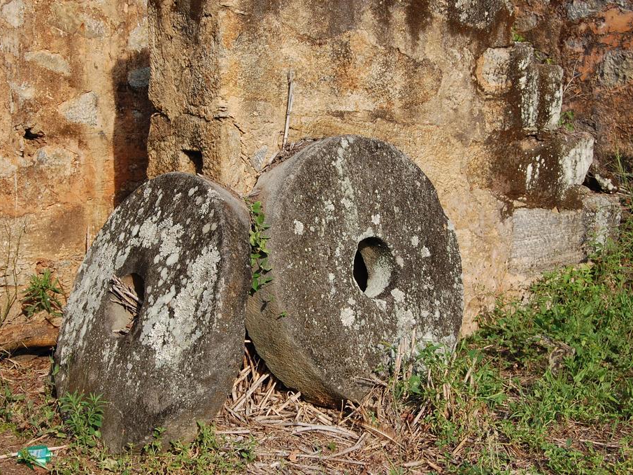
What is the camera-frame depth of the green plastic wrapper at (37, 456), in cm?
266.6
